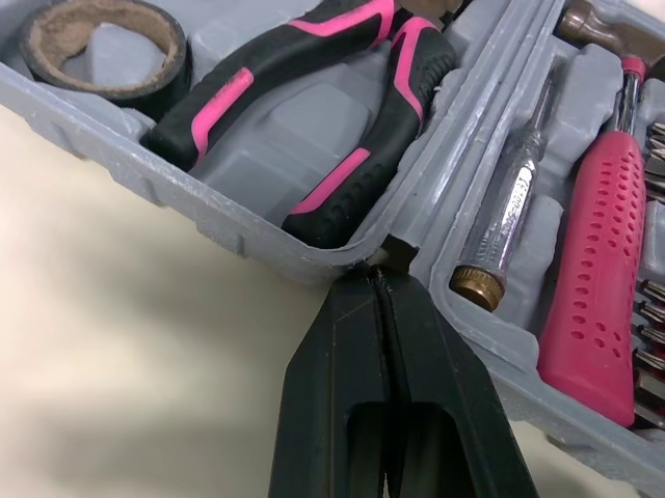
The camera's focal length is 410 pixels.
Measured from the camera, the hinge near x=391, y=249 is 0.094 meters away.
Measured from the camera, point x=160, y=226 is 0.096 meters away.
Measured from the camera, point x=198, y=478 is 0.073 meters away.
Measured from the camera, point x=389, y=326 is 0.075 meters away.
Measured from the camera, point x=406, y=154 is 0.111 meters away.
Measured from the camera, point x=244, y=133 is 0.108 meters away.
